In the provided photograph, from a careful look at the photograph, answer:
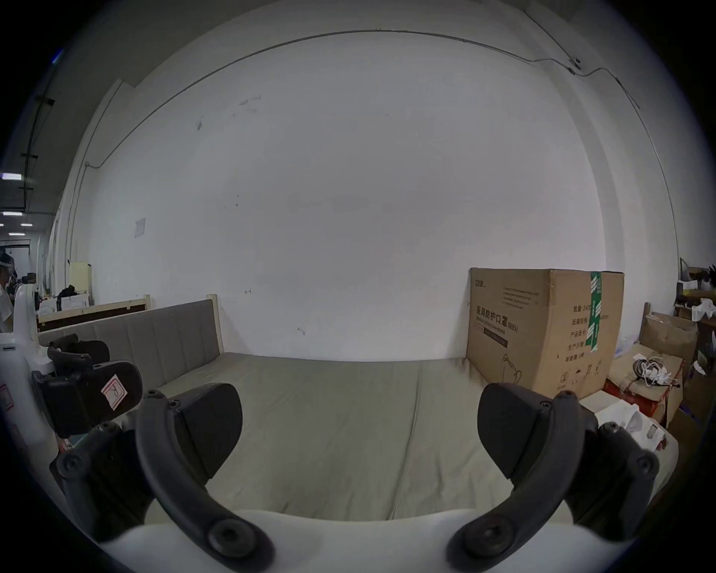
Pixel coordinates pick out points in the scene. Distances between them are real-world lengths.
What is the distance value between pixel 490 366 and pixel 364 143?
1.31 meters

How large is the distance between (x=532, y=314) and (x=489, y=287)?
0.33 metres

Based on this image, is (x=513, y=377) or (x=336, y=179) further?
(x=336, y=179)

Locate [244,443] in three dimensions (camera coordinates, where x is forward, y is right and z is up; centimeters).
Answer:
(44.9, -33.2, -45.7)

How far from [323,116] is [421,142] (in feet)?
2.05

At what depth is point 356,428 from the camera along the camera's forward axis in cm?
56.6

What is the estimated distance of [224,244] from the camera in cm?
114.5

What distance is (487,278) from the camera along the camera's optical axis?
2.788ft

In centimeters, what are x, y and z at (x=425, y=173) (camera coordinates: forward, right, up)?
(101.5, 36.8, 62.1)

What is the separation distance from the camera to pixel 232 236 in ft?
3.73

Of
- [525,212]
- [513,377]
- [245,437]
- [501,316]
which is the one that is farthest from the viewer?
[525,212]

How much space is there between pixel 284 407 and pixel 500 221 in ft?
4.54

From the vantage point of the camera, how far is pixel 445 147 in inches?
38.80

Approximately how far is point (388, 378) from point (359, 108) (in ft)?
5.04

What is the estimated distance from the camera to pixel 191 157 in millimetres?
1132

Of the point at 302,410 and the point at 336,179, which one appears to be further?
the point at 336,179

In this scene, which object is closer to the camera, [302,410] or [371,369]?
[302,410]

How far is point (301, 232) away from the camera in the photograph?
109.7 centimetres

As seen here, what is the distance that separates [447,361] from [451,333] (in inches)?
6.06

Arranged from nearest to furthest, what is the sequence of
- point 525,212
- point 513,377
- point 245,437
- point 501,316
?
1. point 245,437
2. point 513,377
3. point 501,316
4. point 525,212

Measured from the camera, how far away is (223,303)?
1.17 m

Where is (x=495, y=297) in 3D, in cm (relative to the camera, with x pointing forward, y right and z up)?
(77.5, 58.1, -4.5)

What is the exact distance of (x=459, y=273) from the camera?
41.03 inches
